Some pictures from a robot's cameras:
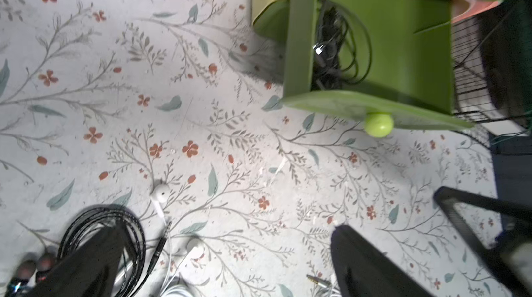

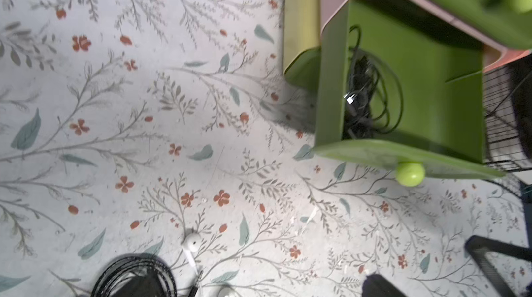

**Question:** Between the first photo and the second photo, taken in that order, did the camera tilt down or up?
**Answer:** up

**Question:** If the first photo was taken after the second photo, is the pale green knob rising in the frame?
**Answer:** yes

